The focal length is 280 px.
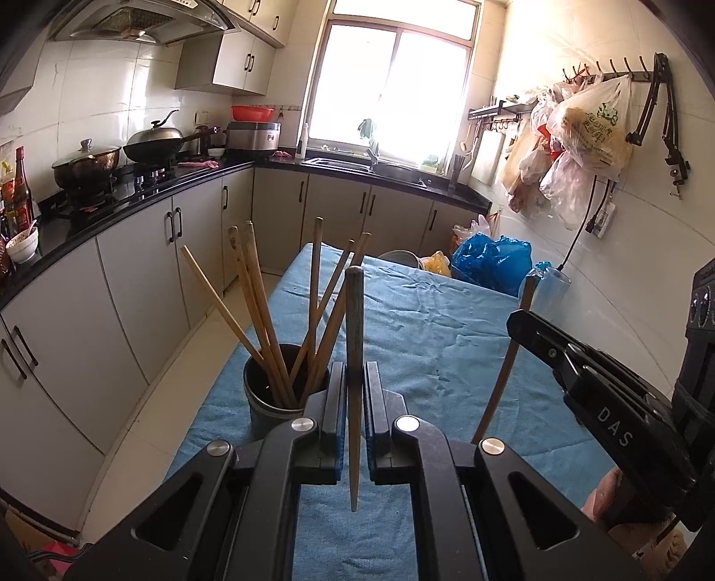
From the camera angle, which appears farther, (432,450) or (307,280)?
(307,280)

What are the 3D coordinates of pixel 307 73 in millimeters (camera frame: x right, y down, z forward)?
(-365, -1701, 1532)

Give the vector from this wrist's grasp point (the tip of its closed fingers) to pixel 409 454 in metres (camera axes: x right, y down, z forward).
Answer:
(0.016, 0.011, -0.061)

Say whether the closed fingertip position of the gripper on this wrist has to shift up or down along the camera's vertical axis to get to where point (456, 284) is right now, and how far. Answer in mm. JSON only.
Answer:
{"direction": "up", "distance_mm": 74}

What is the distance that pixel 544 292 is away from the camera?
56.7cm

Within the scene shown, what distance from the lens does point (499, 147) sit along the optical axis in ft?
4.25

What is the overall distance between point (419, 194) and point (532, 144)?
73.6 cm

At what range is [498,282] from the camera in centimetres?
85.2

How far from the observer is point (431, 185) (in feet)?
5.40

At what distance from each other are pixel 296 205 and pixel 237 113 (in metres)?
0.89

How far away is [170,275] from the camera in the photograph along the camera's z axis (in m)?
0.96

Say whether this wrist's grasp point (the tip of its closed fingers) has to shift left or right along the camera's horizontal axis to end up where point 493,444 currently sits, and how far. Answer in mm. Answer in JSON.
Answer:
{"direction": "right", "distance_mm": 40}

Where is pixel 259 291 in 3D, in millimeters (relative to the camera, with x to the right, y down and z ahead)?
(-79, -6, 217)

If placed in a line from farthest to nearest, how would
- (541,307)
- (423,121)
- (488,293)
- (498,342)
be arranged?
(423,121) → (488,293) → (541,307) → (498,342)

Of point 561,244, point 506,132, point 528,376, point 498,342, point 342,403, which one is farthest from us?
point 506,132

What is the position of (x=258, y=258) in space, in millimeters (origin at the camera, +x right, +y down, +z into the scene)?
(-678, -281, 1831)

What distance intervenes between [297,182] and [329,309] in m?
1.27

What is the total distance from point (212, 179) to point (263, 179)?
47.9 cm

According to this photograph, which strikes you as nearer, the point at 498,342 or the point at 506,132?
the point at 498,342

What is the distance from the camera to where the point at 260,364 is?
239 mm

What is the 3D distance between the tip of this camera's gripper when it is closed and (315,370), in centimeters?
13.2

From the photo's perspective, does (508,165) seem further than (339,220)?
No

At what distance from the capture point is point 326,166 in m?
1.49

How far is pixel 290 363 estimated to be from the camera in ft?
0.88

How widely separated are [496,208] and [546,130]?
693 mm

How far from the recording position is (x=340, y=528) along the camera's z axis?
0.660 feet

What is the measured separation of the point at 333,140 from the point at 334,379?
88.32 inches
